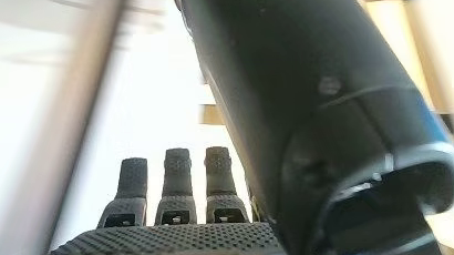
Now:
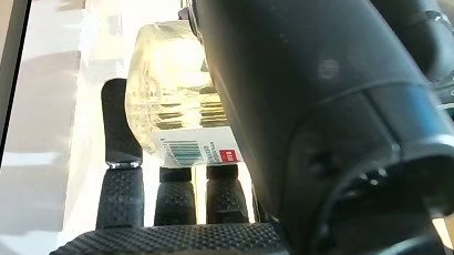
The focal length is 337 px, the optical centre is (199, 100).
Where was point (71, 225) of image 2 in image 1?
out of view
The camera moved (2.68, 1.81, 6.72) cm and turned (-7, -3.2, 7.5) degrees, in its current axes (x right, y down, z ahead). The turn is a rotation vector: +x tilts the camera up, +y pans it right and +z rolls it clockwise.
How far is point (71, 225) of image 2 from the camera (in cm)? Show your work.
Same point in image 1: out of view, so can't triangulate
Estimated depth: about 18.4 cm
